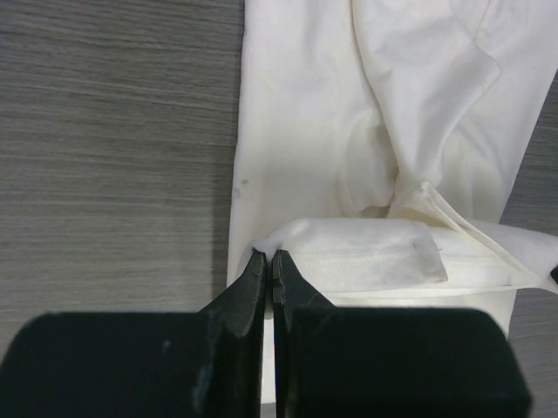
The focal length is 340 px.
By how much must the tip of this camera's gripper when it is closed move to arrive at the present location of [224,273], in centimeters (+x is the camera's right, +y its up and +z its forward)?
(-3.8, -2.8, 10.6)

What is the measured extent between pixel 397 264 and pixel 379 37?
0.15m

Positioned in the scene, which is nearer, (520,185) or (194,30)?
(194,30)

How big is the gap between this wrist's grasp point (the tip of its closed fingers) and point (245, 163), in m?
0.10

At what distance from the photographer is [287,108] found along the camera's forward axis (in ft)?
0.76

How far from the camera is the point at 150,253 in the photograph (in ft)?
0.78

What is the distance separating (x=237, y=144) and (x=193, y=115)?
1.32 inches

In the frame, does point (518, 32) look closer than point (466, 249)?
No

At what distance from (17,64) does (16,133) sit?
0.126 feet

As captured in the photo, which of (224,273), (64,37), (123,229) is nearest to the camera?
(64,37)

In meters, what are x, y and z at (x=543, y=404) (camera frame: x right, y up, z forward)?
(0.322, -0.237, 0.415)

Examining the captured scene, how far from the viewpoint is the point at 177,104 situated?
8.40 inches

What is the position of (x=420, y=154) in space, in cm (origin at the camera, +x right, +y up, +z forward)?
(9.6, 3.8, 23.2)

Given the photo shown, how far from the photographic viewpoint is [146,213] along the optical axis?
228 millimetres

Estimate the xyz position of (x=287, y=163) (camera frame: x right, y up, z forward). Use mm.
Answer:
(5, 33, 239)

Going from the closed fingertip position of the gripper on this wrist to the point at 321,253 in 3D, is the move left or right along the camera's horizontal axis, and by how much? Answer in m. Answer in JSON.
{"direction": "right", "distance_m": 0.023}

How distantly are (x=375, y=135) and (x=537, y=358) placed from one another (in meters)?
0.35

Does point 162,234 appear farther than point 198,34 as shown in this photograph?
Yes

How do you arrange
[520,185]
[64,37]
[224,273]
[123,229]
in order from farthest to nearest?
[520,185], [224,273], [123,229], [64,37]

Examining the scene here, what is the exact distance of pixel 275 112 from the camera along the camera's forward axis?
23.0 centimetres

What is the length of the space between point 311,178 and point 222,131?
0.228ft

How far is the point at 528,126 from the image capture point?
0.28 metres

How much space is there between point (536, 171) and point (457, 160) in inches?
4.04

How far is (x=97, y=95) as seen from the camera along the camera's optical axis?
201 millimetres

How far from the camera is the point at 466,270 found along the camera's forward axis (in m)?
0.20

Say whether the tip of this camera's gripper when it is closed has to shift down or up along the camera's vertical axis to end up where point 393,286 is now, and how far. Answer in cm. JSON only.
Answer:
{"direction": "down", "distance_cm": 2.1}

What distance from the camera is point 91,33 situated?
7.53 inches
